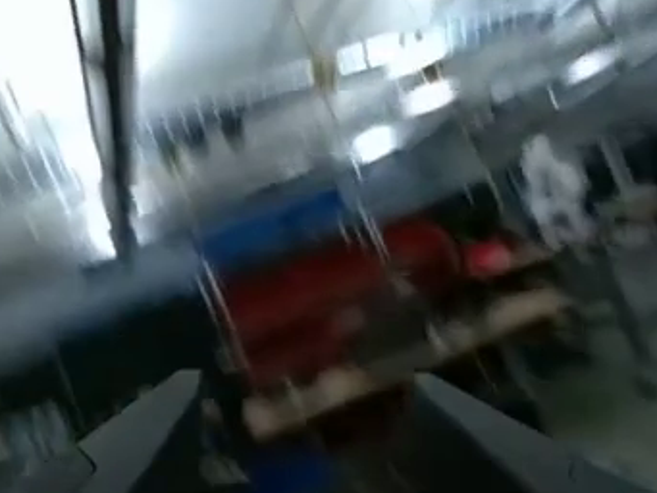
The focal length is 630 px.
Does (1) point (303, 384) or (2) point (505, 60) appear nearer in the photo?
(1) point (303, 384)

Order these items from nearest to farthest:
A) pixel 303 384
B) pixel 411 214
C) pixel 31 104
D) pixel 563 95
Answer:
pixel 31 104
pixel 303 384
pixel 411 214
pixel 563 95

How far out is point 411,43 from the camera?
381.4 centimetres

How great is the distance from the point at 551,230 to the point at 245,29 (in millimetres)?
1855

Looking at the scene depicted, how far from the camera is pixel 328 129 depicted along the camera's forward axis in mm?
3638

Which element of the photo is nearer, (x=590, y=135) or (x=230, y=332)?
(x=230, y=332)

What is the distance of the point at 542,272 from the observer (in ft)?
11.393

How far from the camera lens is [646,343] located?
12.079 feet

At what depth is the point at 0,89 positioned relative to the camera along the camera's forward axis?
100.16 inches

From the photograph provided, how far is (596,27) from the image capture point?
406.0cm

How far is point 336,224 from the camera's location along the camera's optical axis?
3472mm

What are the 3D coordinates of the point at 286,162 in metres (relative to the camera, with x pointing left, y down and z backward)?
(0.246, -0.466, -3.554)

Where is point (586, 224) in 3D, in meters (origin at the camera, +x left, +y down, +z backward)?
(-1.309, -0.107, -3.415)

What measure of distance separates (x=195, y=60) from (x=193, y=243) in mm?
947

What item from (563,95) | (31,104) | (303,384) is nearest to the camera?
(31,104)

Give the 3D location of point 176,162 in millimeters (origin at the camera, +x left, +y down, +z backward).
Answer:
(854, -468, -3468)

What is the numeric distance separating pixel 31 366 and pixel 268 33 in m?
2.066

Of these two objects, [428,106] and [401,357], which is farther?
[428,106]

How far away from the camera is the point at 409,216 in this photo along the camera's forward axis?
353.3cm

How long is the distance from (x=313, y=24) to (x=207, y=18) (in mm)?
593

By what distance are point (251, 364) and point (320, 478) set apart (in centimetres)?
69.5

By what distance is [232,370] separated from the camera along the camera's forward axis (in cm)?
317.1

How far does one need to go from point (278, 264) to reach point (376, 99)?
1145 mm
